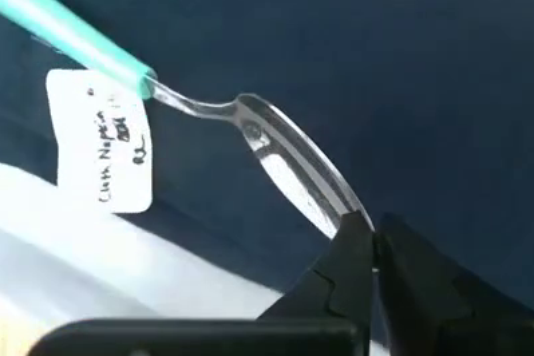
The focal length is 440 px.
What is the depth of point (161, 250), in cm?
16.8
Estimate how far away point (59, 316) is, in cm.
18.0
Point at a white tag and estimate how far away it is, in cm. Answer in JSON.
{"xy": [102, 127], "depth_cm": 15.7}
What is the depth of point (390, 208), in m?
0.133
